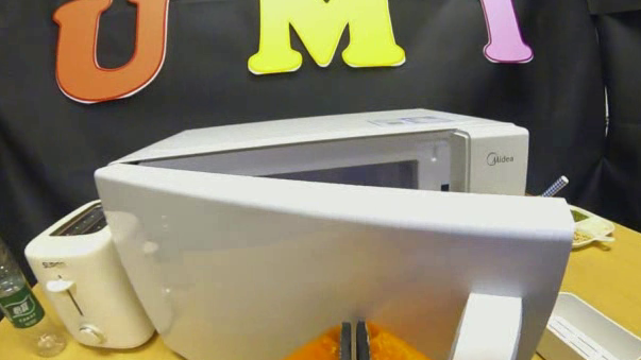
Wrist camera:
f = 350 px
The distance from the camera to point x=150, y=92 is 606 millimeters.
The camera is separated from point x=187, y=127 by 640 millimeters.
The distance between the lens and point x=561, y=322 is 267 millimeters.
Of point x=349, y=309 and point x=329, y=22, the more remote from the camera is point x=329, y=22.
The camera sees point x=279, y=347 at a depth of 177 millimeters.
The camera is separated from point x=371, y=243 by 123 millimeters.
Measured in 3D, the distance from point x=349, y=309 to point x=150, y=92 is 644 millimeters.
